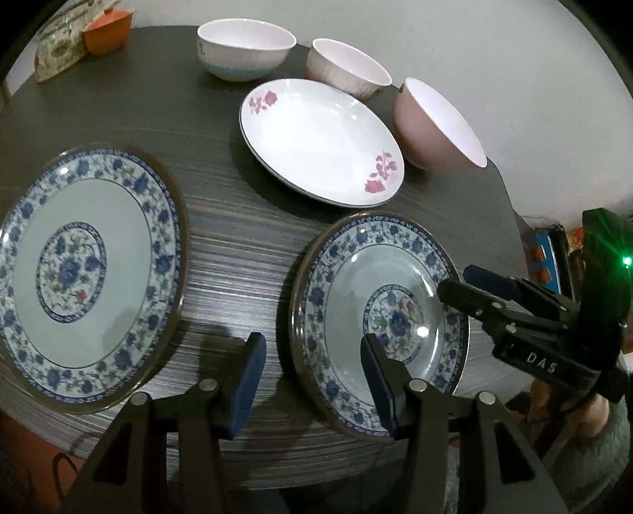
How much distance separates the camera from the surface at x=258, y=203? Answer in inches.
7.4 in
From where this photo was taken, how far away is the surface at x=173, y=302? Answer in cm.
12.7 cm
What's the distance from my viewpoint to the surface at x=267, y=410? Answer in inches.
5.9 in
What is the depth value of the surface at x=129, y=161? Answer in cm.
13.6 cm
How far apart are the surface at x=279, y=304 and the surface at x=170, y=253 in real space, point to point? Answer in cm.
8.4 cm
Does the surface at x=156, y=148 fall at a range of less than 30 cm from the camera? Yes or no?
Yes
